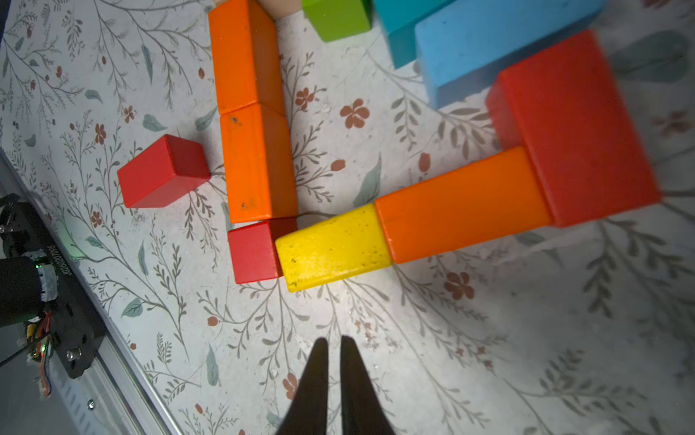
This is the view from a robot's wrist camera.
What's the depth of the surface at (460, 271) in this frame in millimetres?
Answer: 125 mm
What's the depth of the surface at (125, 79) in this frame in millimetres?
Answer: 218 mm
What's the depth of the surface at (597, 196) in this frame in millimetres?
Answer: 84 mm
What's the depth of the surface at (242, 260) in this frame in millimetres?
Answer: 138 mm
